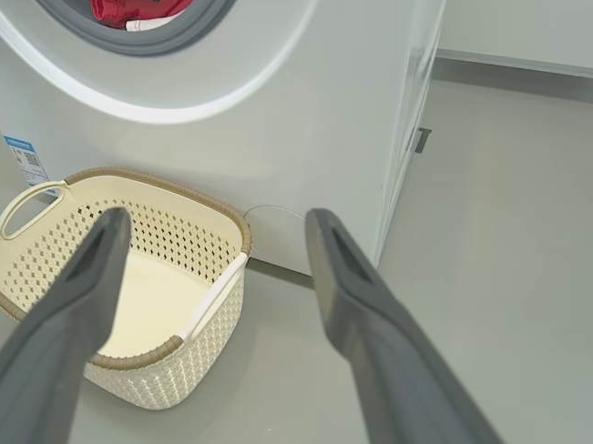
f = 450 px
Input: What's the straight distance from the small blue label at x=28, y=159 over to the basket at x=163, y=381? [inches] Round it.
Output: ~17 in
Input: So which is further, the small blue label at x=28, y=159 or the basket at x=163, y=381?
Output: the small blue label
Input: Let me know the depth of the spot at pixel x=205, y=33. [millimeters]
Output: ~439 mm
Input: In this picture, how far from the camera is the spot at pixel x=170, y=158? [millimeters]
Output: ~546 mm
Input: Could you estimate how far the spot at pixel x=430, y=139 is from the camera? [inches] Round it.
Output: ~36 in
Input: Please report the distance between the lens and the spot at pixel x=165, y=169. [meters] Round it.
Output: ~0.56 m
